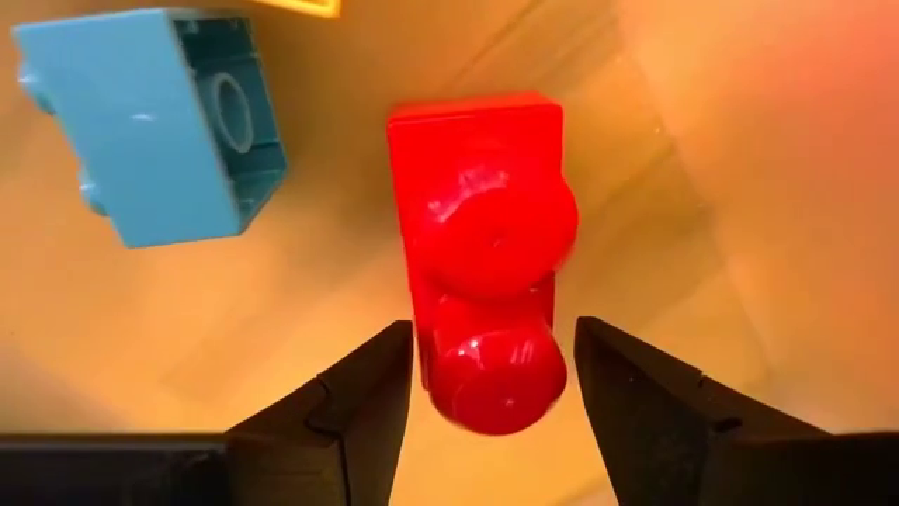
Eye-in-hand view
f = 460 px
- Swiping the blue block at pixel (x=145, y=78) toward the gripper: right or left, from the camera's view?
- Right
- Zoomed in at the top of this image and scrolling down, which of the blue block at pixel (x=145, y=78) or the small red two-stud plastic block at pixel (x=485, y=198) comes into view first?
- The blue block
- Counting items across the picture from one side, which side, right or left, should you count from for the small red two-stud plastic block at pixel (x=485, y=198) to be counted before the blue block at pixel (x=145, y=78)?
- Right
